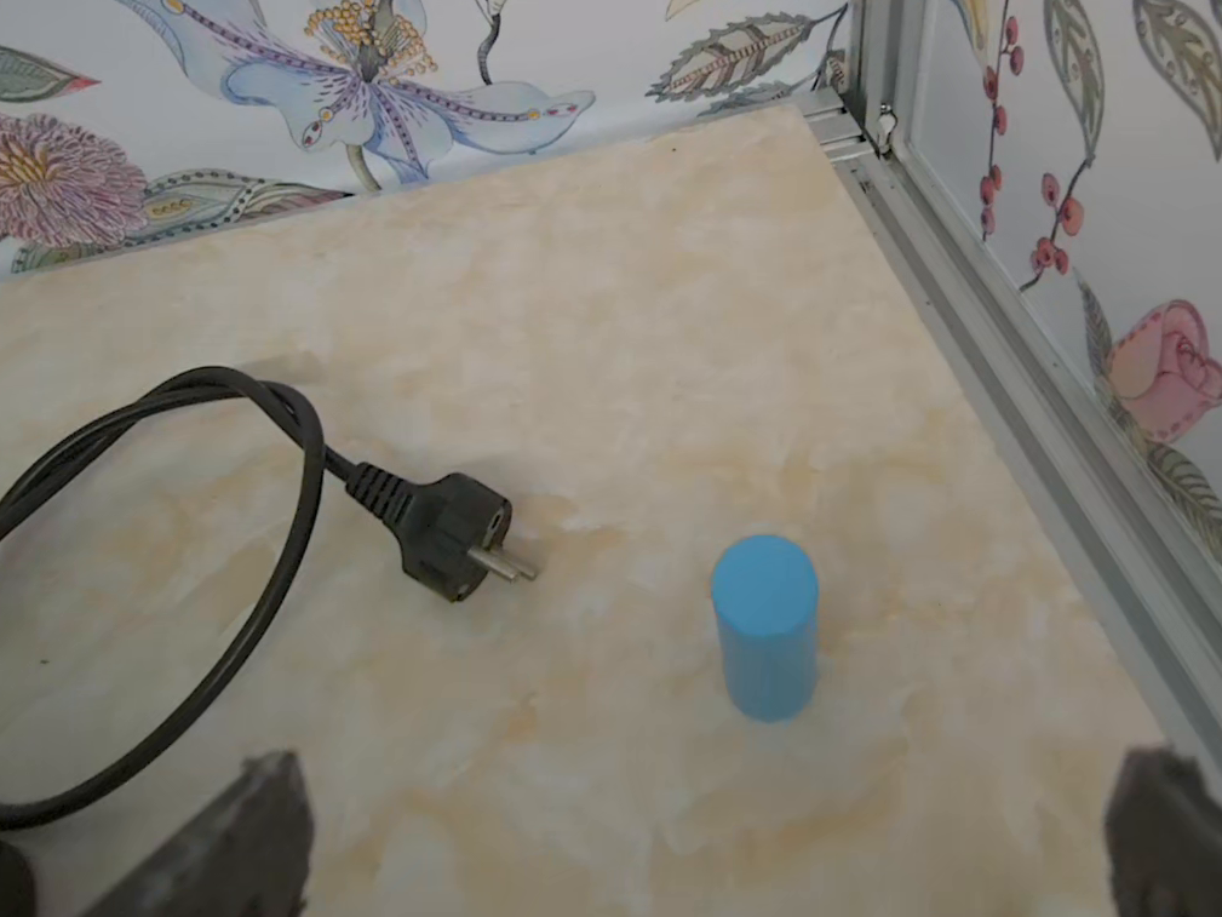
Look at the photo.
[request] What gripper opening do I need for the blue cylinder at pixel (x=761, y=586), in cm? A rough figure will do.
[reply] Roughly 3 cm.
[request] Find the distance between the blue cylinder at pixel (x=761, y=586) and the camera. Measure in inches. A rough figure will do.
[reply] It's roughly 9 in from the lens.
